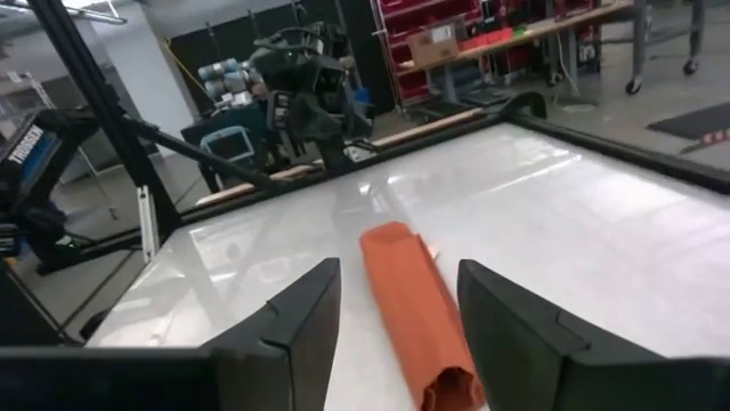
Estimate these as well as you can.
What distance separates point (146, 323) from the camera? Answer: That's 45.8 cm.
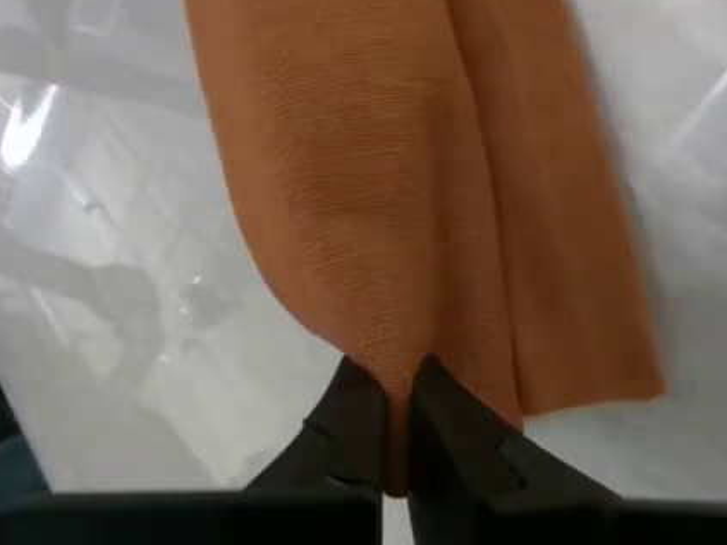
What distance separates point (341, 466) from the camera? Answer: That's 6.3 cm.
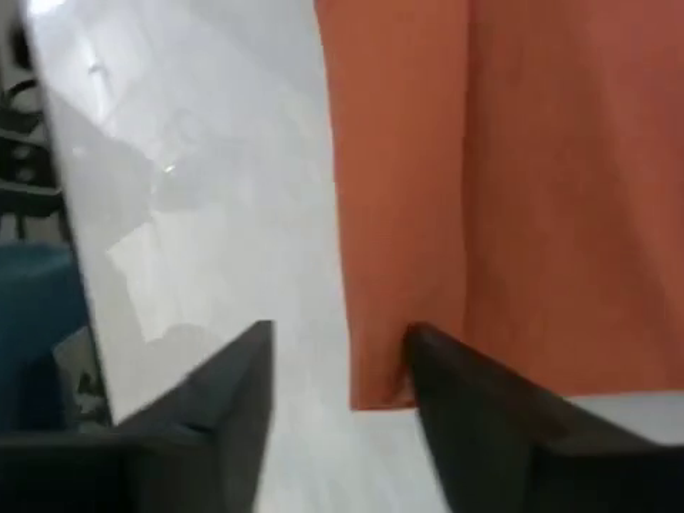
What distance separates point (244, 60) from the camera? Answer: That's 22.2 cm.
